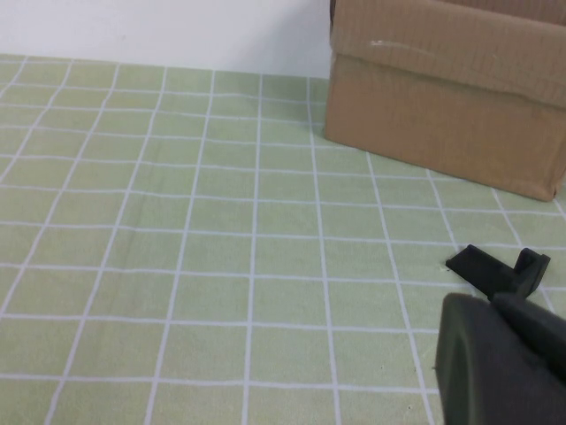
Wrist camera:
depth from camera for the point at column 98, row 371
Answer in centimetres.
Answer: 29.5 centimetres
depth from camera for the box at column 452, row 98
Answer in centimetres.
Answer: 41.0 centimetres
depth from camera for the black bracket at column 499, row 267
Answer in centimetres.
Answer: 35.7 centimetres
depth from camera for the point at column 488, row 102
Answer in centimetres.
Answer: 40.0 centimetres
